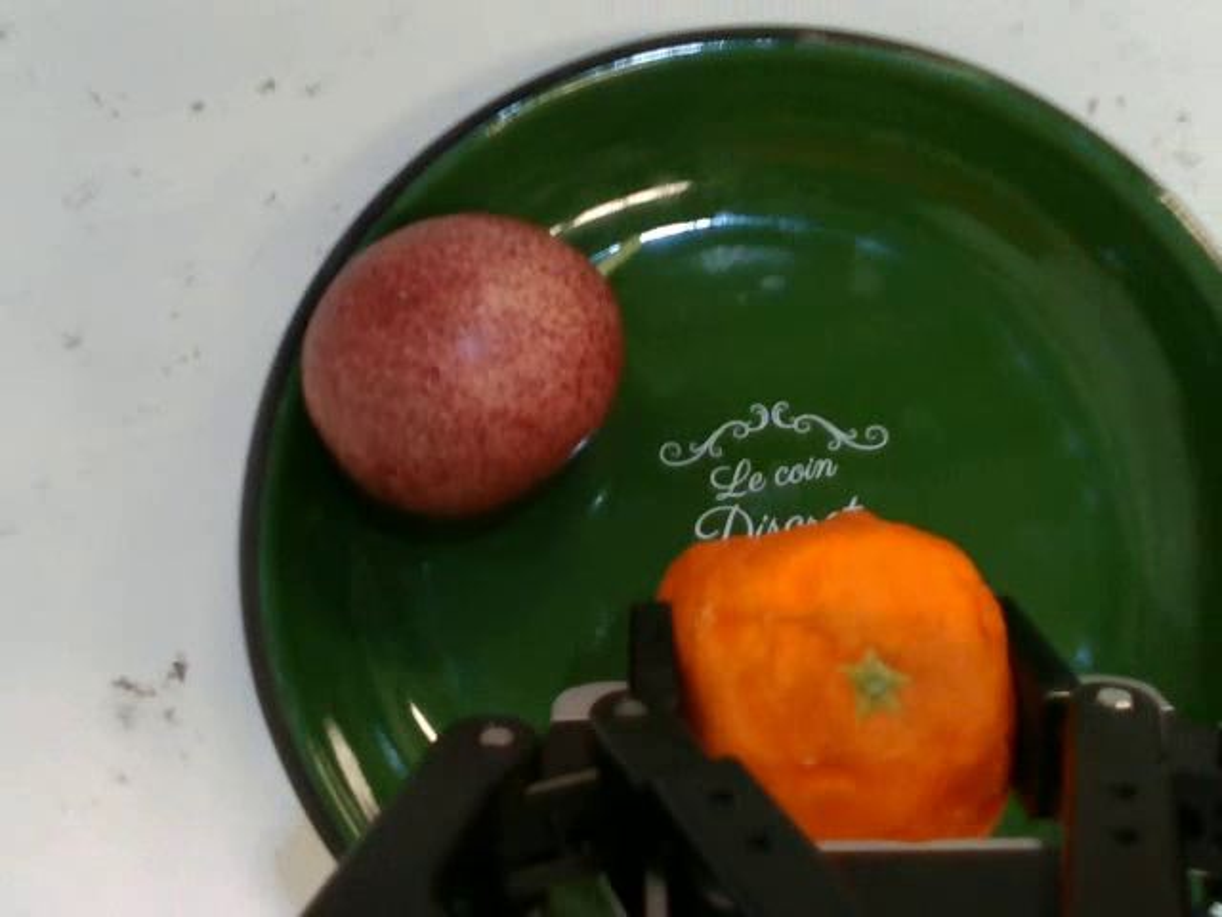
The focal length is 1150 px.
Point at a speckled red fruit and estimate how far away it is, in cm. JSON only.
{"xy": [464, 348], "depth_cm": 21.9}
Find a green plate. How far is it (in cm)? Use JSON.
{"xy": [913, 304], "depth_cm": 28.3}
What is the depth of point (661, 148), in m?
0.282
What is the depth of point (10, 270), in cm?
28.6
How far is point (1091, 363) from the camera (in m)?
0.275
